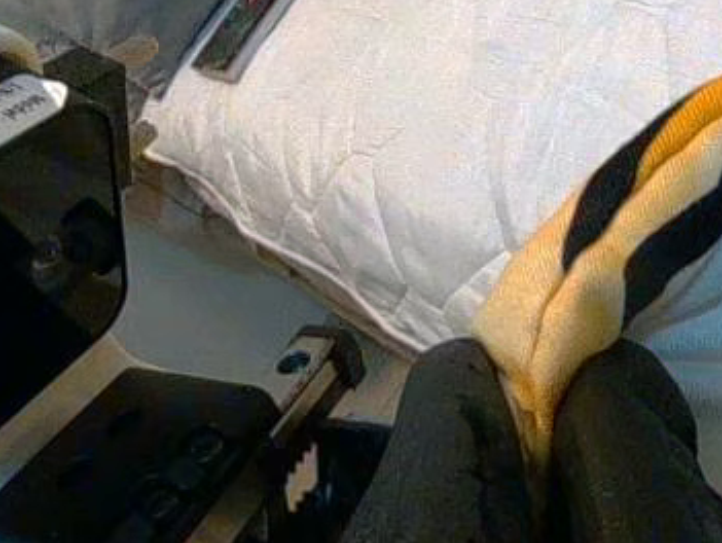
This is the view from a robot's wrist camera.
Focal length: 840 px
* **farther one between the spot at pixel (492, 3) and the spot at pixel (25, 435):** the spot at pixel (492, 3)
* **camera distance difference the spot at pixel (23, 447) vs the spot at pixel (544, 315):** 5.0 cm
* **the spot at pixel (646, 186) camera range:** 8.3 cm
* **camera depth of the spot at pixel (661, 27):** 37.6 cm
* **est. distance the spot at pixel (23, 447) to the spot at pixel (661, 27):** 33.9 cm
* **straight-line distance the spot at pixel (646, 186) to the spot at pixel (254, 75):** 79.0 cm
